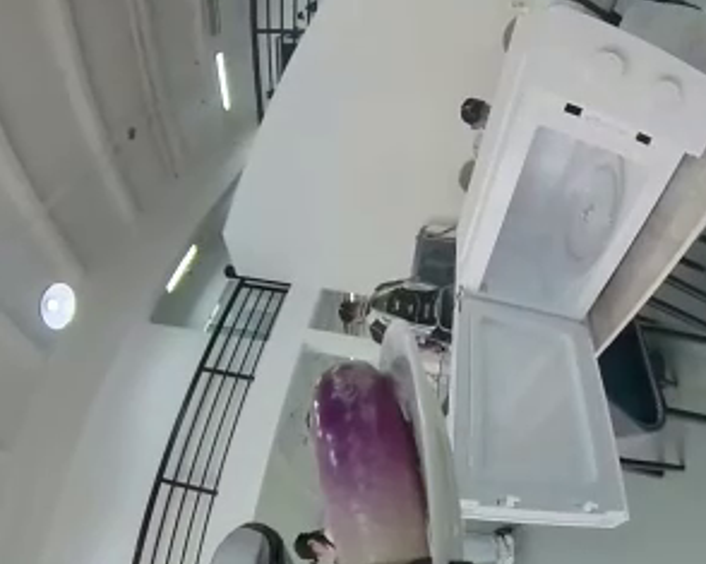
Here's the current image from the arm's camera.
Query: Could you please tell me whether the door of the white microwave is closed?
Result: No, it is open.
Query: For the spot at pixel [282, 238] and the spot at pixel [678, 517], how much farther from the camera is the first? Reply in plain English.
Result: In this image, the spot at pixel [282, 238] is behind the spot at pixel [678, 517] by roughly 13.4 ft.
Query: Give me the depth of the spot at pixel [462, 78]. Reply in plain English.
Result: The range from the camera to the spot at pixel [462, 78] is 10.0 ft.
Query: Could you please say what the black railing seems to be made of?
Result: The black railing seems to be made of metal.
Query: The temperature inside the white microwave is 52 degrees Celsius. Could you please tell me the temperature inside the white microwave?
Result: 52 degrees Celsius.
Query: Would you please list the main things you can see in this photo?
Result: I can see a purple eggplant-like object, a white plate-like object, a white microwave, black railings, and ceiling lights.
